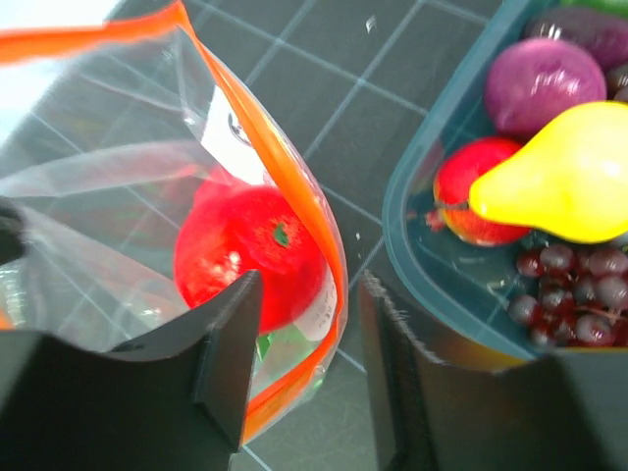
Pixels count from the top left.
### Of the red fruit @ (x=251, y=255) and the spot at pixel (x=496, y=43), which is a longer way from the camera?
the spot at pixel (x=496, y=43)

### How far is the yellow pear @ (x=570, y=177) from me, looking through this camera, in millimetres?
roughly 184 mm

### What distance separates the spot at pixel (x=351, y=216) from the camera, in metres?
roughly 0.338 m

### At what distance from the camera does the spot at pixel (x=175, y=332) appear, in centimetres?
roughly 8.5 cm

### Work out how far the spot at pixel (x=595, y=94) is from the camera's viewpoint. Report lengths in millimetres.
roughly 231 mm

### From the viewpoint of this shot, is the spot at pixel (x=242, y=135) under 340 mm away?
yes

